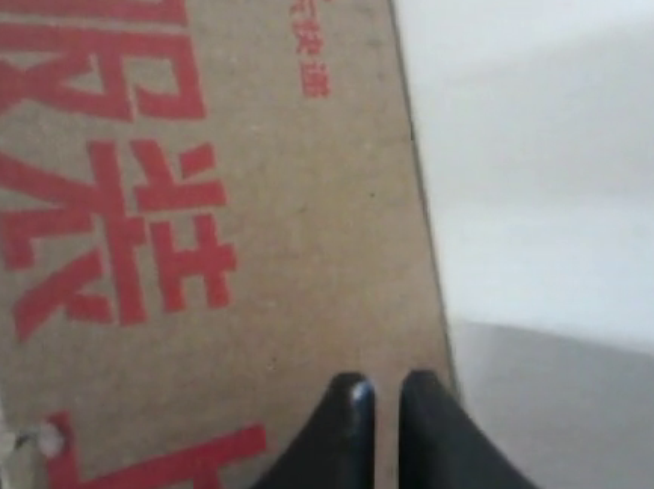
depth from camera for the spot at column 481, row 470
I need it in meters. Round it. 0.08
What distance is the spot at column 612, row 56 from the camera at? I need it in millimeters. 120
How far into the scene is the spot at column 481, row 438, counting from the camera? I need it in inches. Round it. 4
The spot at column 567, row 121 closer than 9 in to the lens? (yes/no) Yes.
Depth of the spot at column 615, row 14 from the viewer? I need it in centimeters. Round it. 12
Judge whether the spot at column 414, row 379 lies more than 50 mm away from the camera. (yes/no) Yes.
